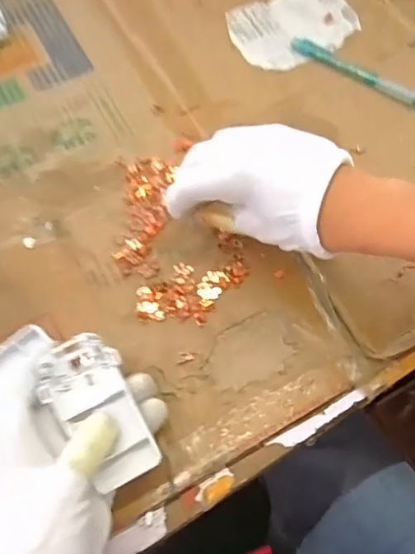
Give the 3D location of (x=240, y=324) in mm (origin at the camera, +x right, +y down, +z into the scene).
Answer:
(26, 36, 376)

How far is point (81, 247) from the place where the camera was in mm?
409

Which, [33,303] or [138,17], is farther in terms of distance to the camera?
[138,17]

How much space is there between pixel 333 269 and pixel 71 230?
20.4 centimetres

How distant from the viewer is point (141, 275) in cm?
39.5

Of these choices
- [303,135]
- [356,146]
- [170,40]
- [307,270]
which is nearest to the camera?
[303,135]

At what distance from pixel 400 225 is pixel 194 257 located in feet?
0.531

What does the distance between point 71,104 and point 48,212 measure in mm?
102

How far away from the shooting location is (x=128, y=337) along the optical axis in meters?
0.377

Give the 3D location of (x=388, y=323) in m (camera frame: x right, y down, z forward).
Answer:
(0.136, 0.035, 0.368)

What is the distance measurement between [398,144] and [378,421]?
18.16 inches

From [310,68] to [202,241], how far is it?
0.619 feet

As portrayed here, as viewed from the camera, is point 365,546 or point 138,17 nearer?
point 365,546

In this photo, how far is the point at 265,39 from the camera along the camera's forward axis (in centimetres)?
47.8

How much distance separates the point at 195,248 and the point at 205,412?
12.4 centimetres

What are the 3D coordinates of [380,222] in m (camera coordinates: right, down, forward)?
(0.102, -0.032, 0.294)

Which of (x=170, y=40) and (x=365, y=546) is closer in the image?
(x=365, y=546)

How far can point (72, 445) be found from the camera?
1.007 feet

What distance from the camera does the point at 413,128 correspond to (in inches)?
16.83

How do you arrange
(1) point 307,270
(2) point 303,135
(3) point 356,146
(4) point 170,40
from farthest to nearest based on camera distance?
(4) point 170,40
(3) point 356,146
(1) point 307,270
(2) point 303,135

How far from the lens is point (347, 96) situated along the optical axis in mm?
438

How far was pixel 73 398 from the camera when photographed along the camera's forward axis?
13.35 inches

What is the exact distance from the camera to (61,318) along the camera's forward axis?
38.8 cm
